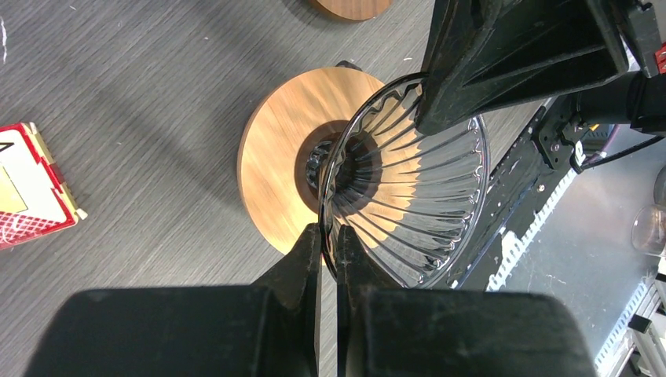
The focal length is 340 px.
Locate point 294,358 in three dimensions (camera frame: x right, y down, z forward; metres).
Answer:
(-0.006, 0.027, 0.055)

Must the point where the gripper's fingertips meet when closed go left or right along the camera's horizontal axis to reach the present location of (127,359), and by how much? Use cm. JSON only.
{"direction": "left", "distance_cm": 1.6}

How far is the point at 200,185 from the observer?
26.0 cm

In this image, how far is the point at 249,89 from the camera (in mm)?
265

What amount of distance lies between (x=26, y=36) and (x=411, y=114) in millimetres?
231

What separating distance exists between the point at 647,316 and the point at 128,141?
934 millimetres

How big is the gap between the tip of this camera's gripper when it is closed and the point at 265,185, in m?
0.054

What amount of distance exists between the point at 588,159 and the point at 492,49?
1.570 ft

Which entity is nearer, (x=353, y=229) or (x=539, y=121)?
(x=353, y=229)

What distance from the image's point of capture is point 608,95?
0.405 meters

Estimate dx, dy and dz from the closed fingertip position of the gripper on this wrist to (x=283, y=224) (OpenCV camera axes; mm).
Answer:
(-26, 1, 44)

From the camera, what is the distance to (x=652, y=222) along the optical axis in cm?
61.7

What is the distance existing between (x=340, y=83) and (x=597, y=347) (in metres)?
0.705

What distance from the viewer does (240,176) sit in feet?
0.593

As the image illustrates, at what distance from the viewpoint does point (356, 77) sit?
0.651ft

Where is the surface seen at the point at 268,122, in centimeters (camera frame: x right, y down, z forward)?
(-3.4, -3.6, 18.1)

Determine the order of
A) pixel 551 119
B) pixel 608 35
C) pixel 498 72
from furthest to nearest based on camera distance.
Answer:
pixel 551 119
pixel 498 72
pixel 608 35

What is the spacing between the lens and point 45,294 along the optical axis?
0.227m

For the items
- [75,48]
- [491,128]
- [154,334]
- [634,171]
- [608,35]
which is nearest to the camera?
[154,334]

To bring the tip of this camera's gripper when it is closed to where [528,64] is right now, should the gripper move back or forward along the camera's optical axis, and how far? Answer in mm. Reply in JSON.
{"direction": "back", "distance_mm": 30}

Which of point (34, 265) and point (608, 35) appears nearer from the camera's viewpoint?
point (608, 35)

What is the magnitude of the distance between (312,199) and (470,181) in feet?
0.292

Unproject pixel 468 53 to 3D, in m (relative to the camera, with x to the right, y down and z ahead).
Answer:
(0.045, -0.045, 0.111)

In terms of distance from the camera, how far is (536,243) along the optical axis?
466 mm

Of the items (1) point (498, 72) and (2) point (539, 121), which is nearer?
(1) point (498, 72)

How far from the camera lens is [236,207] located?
0.275m

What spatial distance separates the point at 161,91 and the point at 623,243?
0.737 m
